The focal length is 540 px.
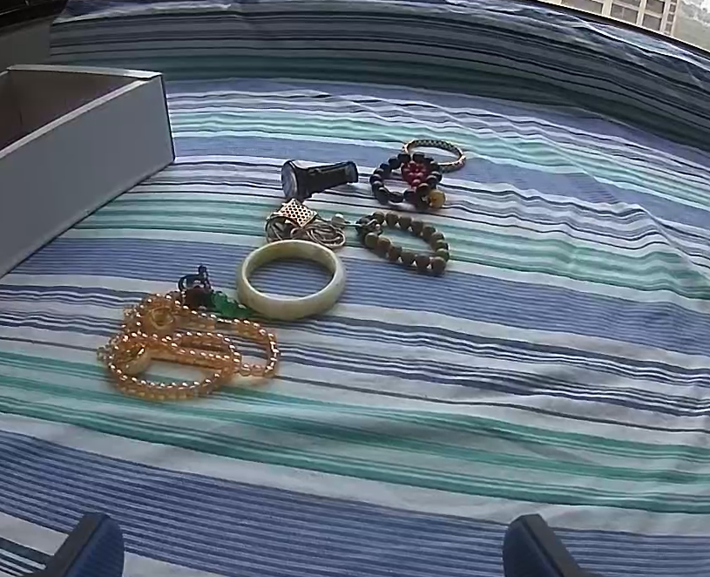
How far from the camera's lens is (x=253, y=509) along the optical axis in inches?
9.90

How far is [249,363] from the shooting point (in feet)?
1.072

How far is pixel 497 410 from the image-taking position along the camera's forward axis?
0.307 metres

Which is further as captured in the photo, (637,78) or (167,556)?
(637,78)

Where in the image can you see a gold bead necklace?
(189, 353)

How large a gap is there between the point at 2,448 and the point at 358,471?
8.51 inches

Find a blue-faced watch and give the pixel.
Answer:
(315, 176)

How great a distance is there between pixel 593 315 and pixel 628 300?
0.154 ft

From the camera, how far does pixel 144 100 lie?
1.525 feet

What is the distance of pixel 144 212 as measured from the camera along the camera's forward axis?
0.461m

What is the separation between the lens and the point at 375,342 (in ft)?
1.134

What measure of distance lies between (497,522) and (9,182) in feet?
1.404

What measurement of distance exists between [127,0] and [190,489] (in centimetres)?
82.9

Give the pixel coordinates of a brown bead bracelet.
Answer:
(404, 241)

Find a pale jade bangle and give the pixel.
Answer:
(291, 281)

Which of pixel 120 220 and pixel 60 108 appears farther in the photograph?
pixel 60 108

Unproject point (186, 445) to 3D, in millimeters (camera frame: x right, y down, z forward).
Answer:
(-93, 86, 278)

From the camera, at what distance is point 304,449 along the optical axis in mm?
281

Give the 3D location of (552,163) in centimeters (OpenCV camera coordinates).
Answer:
(22.3, -14.6, 56.8)

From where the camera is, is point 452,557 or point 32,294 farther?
point 32,294

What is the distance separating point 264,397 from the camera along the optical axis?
0.307 m
